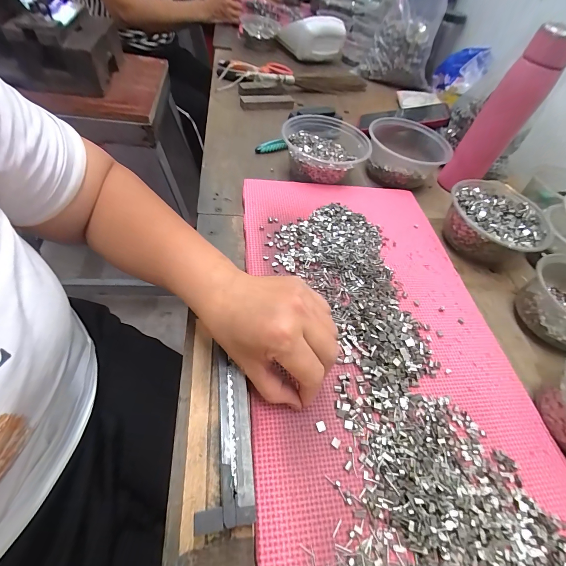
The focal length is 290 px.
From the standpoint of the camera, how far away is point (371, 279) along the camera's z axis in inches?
12.76

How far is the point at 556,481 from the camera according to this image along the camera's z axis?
0.238m

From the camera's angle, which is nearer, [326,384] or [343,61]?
[326,384]

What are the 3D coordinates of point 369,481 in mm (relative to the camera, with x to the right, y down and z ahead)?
(64, 149, 217)

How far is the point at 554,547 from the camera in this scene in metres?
0.207

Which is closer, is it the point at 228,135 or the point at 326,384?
the point at 326,384

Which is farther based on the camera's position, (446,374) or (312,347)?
(446,374)

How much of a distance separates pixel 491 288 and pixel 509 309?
0.032 meters

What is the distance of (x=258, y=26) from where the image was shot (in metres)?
0.764

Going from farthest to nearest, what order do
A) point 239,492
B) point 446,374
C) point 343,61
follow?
point 343,61
point 446,374
point 239,492

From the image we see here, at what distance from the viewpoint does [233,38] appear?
853 mm

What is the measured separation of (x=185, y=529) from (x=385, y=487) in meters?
0.145

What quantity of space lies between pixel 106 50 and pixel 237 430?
782 mm

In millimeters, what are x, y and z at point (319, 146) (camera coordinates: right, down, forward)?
(56, -208, 441)

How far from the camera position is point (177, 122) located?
86.3 cm

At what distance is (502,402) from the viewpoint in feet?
0.898

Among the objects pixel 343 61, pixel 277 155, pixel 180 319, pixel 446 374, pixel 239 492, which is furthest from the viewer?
pixel 180 319

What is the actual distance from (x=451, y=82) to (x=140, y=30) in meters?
0.876

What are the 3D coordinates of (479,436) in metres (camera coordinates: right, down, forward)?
(0.169, 0.132, 0.250)

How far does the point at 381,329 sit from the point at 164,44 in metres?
1.169

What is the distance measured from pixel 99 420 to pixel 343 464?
0.816 ft

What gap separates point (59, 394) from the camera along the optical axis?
0.266 meters

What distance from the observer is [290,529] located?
19.6cm
